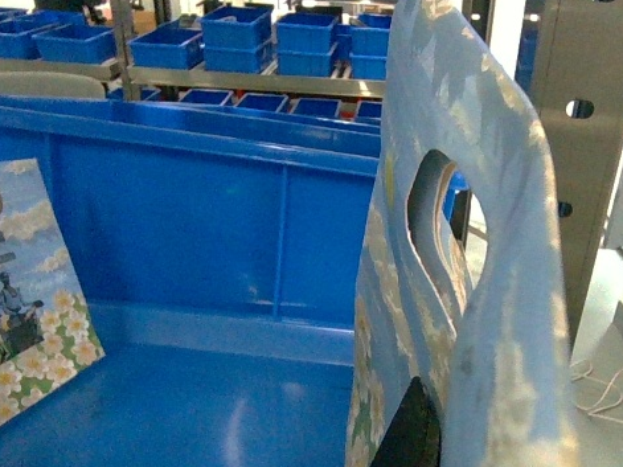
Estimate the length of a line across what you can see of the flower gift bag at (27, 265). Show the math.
Actual size ≈ 17.5 cm
Opposite edges: (27, 160), (27, 408)
Size in the image = 408 - 160 = 248 px
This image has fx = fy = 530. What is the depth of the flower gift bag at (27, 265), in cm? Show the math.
Distance from the camera = focal length · actual size / size in the image = 530 · 17.5 / 248 = 37.4 cm
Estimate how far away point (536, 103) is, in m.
0.249
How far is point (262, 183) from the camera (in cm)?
43.6
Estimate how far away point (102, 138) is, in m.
0.411
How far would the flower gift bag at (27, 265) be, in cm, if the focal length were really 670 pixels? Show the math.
Distance from the camera = focal length · actual size / size in the image = 670 · 17.5 / 248 = 47.3 cm
